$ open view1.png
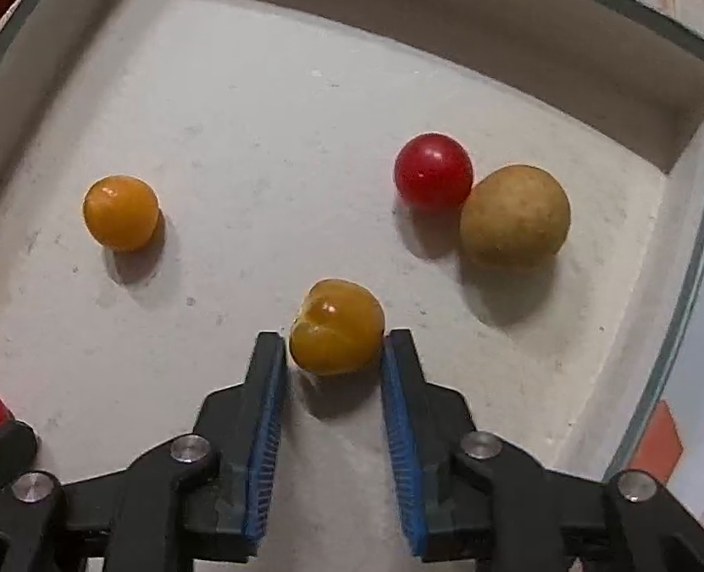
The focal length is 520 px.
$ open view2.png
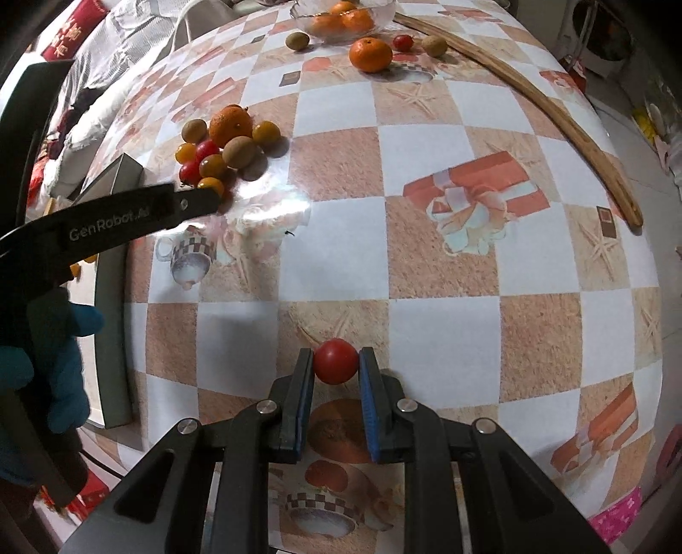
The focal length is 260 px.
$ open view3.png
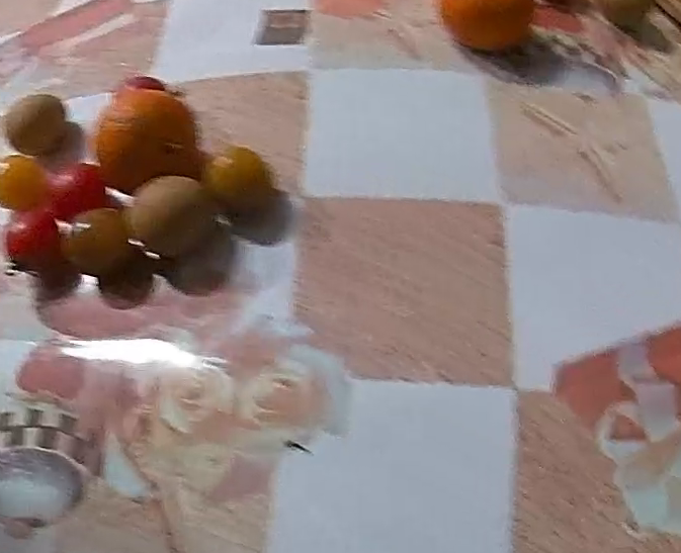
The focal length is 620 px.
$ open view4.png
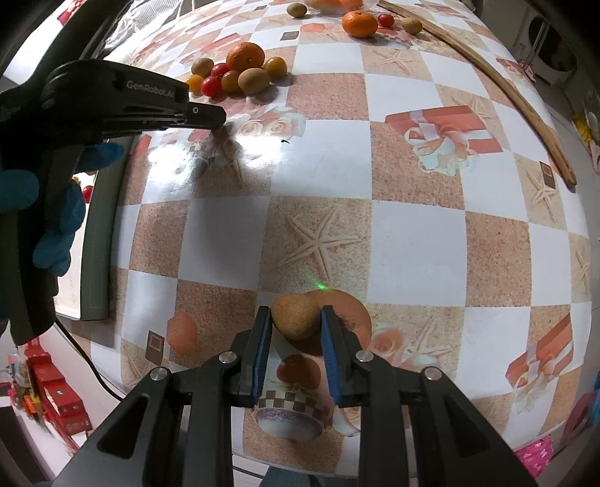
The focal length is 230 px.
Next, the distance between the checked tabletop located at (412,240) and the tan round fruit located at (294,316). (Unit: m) About 0.08 meters.
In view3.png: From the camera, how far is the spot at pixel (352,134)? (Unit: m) About 0.22 meters.
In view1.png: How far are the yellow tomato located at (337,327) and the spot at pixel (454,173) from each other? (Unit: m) About 0.04 meters.
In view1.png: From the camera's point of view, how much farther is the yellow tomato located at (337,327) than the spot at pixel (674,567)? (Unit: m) About 0.06 meters.
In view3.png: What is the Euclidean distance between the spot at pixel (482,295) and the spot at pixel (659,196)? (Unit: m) About 0.08 meters.
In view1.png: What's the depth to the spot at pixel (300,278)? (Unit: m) About 0.14 meters.
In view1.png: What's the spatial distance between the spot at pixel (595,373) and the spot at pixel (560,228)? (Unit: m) About 0.04 meters.
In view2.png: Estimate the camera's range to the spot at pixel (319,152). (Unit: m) About 0.17 meters.
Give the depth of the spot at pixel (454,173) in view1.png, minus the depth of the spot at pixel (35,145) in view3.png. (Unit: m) -0.10 meters.
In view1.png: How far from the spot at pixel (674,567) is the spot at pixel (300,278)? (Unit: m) About 0.11 meters.
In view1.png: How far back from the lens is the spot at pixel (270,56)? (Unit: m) About 0.15 meters.
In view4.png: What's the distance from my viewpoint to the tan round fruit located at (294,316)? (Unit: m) About 0.11 meters.
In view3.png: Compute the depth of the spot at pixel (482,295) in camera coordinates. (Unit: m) About 0.19 meters.
